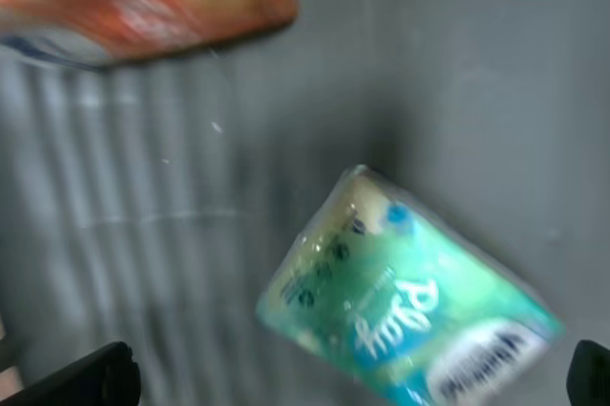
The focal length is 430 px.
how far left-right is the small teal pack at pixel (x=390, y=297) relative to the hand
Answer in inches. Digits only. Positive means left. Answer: -0.4
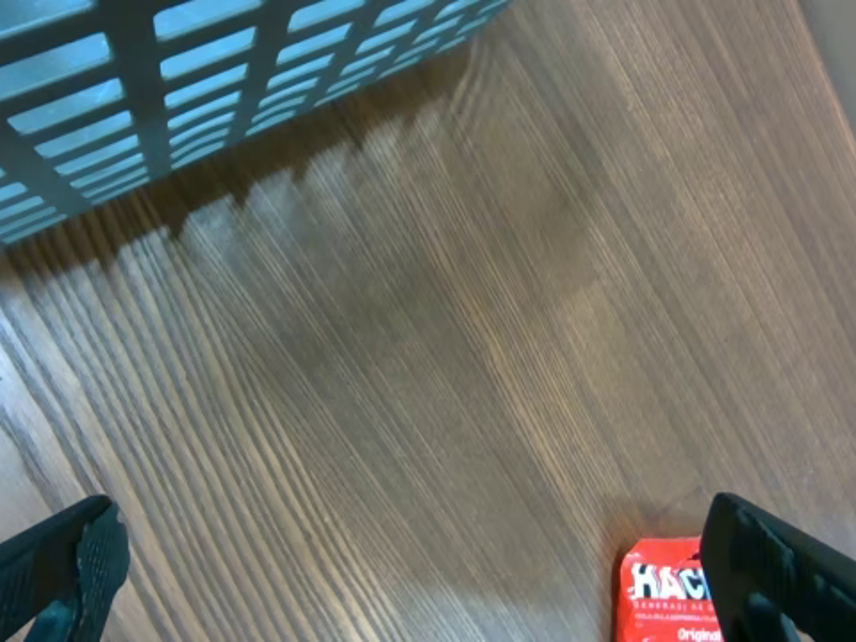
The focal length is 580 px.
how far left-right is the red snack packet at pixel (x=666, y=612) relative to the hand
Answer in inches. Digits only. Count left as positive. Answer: -6.2
